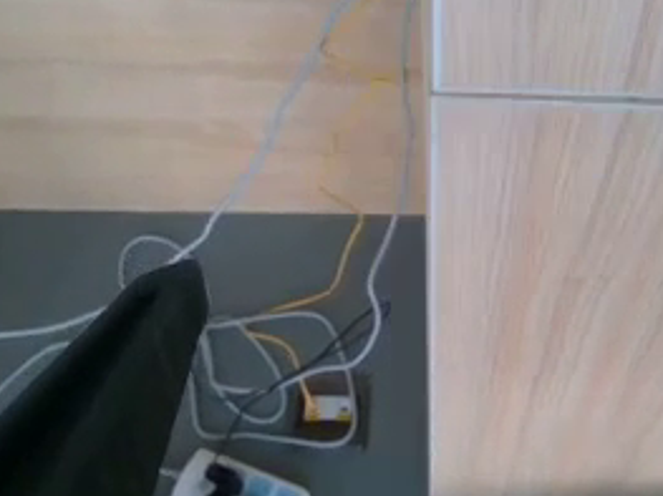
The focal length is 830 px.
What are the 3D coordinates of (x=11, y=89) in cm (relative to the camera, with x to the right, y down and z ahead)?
(-37.3, -18.5, 109.2)

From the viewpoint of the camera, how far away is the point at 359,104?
3.422ft

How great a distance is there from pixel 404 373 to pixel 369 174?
272mm

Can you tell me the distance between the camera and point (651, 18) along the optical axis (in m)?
0.35

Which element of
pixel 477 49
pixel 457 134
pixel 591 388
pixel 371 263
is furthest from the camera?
pixel 371 263

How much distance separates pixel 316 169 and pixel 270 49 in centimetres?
20.5

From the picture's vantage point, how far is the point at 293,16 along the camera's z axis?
947mm

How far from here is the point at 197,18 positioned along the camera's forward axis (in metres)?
0.97

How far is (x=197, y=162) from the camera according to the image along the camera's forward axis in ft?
3.82

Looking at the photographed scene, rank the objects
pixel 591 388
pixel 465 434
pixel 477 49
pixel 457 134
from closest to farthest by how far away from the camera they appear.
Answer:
1. pixel 477 49
2. pixel 457 134
3. pixel 591 388
4. pixel 465 434

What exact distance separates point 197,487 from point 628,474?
0.51 meters

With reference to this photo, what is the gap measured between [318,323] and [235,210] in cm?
21.8

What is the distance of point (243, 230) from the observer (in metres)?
1.22

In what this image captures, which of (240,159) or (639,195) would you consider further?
(240,159)

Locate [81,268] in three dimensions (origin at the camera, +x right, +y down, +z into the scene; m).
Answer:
(-0.335, 0.032, 1.220)

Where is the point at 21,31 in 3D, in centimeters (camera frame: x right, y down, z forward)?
(-33.4, -23.5, 101.4)

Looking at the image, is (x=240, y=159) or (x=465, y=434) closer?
(x=465, y=434)

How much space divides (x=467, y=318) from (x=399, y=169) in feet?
1.88

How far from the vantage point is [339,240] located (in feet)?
3.93

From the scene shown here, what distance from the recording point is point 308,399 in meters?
1.08

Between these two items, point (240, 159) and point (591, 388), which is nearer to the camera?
point (591, 388)

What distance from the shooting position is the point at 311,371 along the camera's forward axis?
1.10 metres

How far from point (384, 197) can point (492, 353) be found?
22.65 inches
